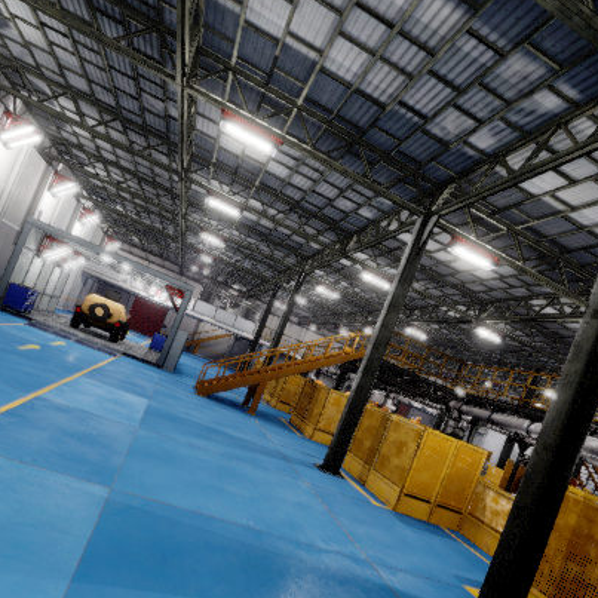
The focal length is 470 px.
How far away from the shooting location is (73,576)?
3.86 metres

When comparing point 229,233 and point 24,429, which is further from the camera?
point 229,233

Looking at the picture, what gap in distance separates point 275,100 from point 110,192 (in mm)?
23497

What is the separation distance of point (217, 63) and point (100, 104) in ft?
28.4

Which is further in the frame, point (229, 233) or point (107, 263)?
point (229, 233)

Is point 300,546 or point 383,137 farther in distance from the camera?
point 383,137

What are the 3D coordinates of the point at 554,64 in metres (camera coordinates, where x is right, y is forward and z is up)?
(4.57, 8.92, 4.10)

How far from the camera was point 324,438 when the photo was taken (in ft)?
62.7

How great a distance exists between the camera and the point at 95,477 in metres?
6.32

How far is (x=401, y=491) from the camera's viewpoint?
11.3 meters

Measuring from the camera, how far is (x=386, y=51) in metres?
10.5

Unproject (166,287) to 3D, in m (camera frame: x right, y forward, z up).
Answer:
(-7.11, 26.48, 0.46)

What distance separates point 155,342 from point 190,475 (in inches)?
984

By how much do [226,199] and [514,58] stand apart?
13432 mm

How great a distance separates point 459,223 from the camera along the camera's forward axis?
54.6ft

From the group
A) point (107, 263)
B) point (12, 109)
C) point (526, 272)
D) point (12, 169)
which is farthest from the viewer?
point (107, 263)

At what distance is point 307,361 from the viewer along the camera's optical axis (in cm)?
2276

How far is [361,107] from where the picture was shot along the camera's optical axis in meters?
12.8

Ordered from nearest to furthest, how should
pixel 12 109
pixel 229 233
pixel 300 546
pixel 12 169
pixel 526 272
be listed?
1. pixel 300 546
2. pixel 526 272
3. pixel 12 109
4. pixel 12 169
5. pixel 229 233

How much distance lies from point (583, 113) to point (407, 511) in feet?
31.2

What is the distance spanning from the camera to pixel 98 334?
91.9 ft

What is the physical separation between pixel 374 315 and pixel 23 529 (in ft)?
111

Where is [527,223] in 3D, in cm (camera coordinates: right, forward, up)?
(698, 1459, 221)
